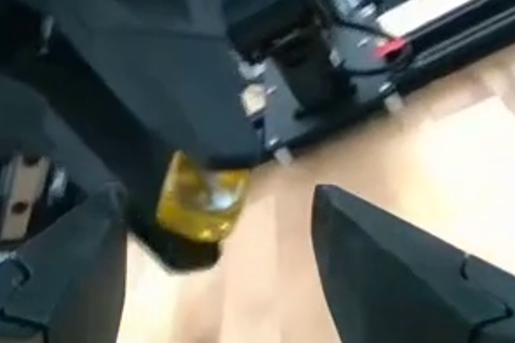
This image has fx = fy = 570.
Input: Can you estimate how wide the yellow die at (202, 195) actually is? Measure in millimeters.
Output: 15 millimeters.
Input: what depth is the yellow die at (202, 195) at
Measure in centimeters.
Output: 10.0 centimeters.
